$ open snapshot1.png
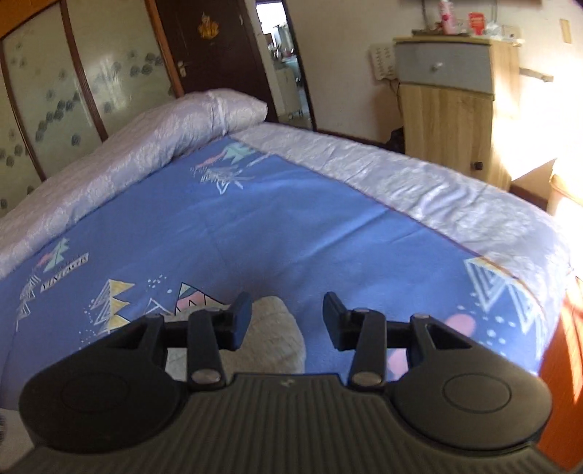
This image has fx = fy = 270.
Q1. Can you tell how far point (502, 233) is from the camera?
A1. 8.7 inches

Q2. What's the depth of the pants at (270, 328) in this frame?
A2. 8.8 inches

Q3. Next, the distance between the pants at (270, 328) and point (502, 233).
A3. 10.1 inches

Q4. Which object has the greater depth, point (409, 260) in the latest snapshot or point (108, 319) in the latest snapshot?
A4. Point (108, 319) in the latest snapshot

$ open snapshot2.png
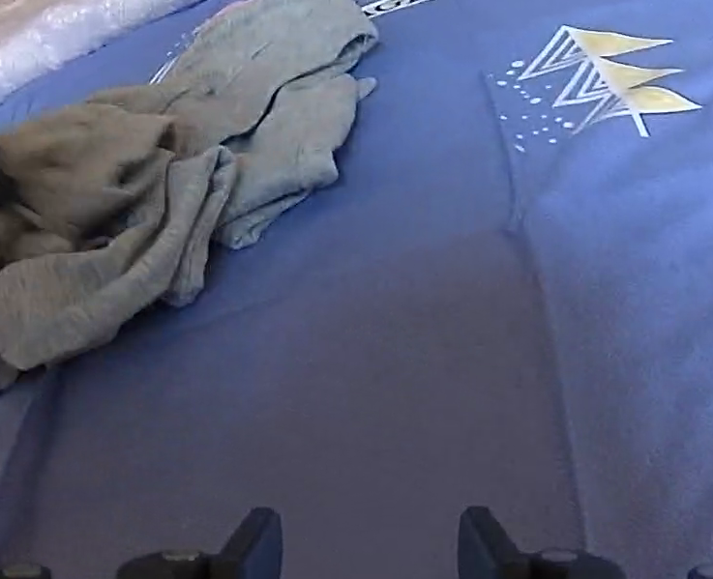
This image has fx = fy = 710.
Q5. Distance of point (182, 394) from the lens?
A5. 11.1 inches

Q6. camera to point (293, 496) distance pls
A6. 8.8 inches

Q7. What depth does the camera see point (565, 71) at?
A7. 14.2 inches

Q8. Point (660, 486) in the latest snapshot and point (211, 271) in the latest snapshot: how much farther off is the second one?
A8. 6.5 inches

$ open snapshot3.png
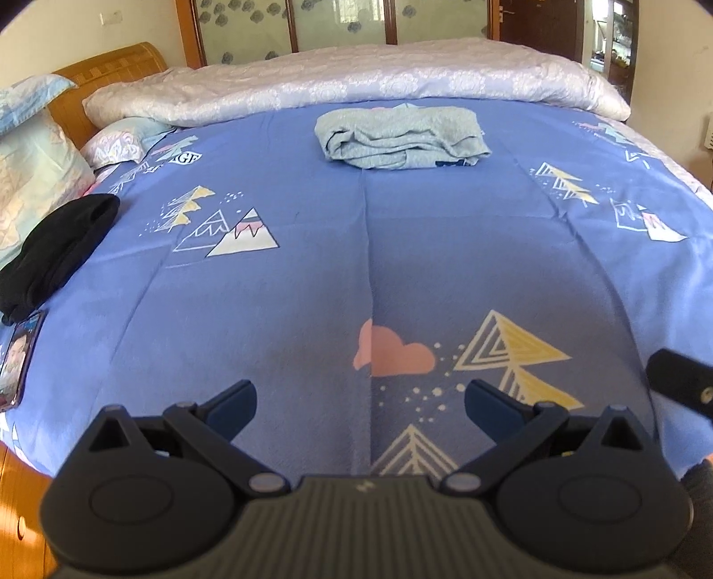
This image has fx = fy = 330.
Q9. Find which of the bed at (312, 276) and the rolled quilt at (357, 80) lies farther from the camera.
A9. The rolled quilt

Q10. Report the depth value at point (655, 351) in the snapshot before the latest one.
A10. 8.2 inches

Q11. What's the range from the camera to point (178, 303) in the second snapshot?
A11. 12.7 inches

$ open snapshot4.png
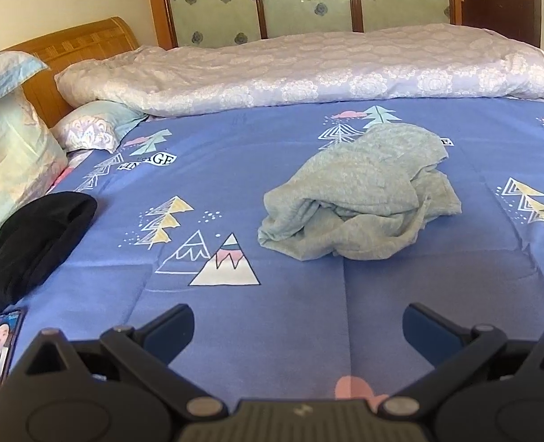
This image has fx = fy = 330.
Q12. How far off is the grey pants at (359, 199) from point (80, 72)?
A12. 46.9 inches

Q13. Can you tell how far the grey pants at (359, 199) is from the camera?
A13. 13.9 inches

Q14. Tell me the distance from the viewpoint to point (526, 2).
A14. 58.9 inches

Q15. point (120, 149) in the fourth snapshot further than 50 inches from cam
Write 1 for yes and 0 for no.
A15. 0

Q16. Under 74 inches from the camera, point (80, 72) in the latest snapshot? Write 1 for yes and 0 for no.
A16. 1

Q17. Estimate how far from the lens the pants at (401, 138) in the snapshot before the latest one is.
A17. 16.5 inches

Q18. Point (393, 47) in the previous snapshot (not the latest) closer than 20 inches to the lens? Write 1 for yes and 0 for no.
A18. 0

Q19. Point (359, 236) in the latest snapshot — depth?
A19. 12.7 inches

